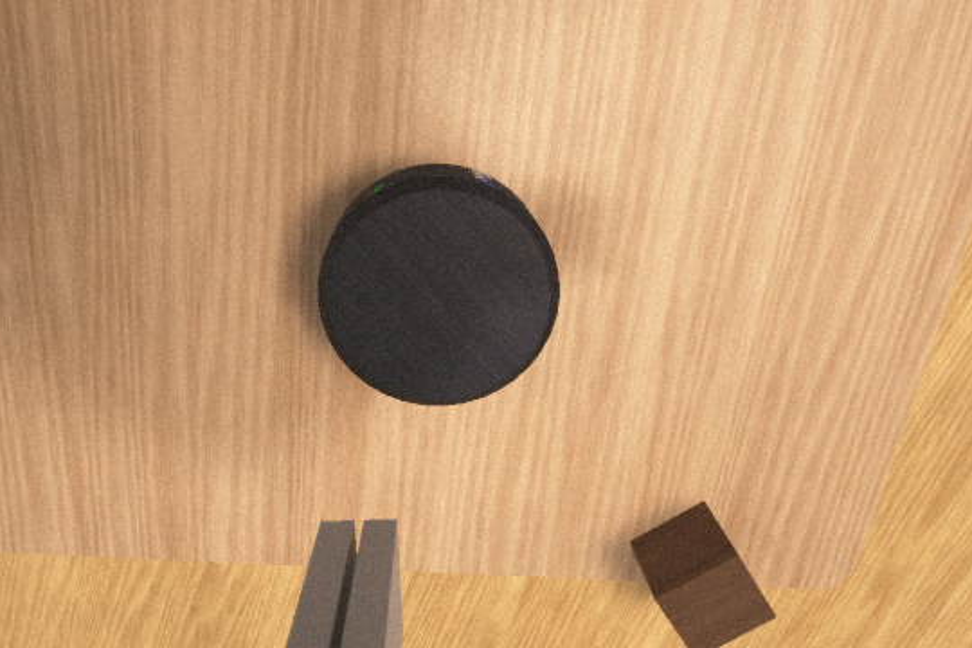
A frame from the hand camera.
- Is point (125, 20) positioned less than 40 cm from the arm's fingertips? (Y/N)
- Y.
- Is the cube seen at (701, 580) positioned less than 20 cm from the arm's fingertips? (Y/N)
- N.
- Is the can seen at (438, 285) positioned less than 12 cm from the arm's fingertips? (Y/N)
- N.
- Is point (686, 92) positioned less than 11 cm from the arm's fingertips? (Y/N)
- N.
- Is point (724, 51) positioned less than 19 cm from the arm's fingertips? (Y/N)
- N.
